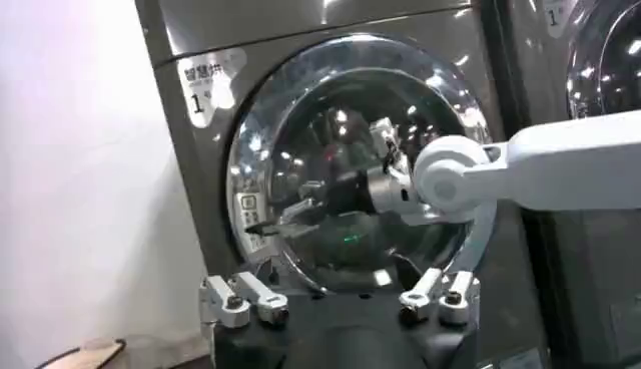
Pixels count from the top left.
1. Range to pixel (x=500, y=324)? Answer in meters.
0.723 m.
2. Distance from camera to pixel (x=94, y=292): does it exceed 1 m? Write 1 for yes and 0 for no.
1
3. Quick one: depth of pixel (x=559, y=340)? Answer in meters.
The depth is 0.785 m.
